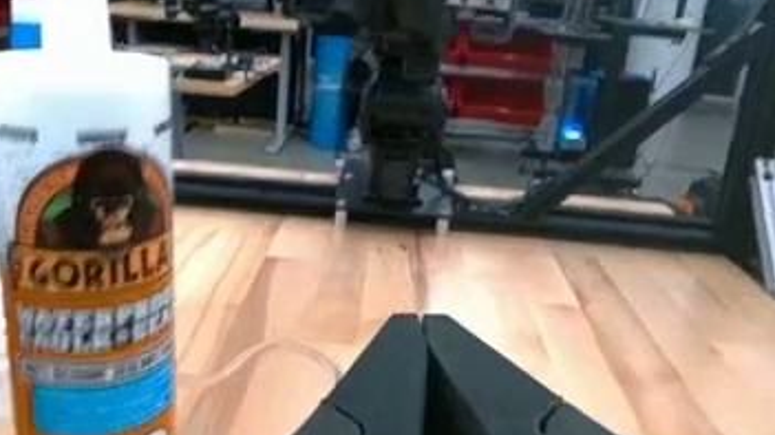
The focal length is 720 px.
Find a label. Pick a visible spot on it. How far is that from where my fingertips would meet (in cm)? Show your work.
Where the fingertips would meet: pixel (425, 352), depth ≈ 11.0 cm
Label: pixel (91, 250), depth ≈ 19.1 cm
Forward = object depth - fingertip depth = 19.1 - 11.0 = 8.1 cm
Right of the fingertips ≈ -8.1 cm
Down from the fingertips ≈ -1.3 cm
Total distance = √(forward² + right² + down²) = √(8.1² + (-8.1)² + (-1.3)²) = 11.5 cm
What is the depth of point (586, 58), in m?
4.391
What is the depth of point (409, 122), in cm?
73.6
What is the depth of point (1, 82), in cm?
17.8
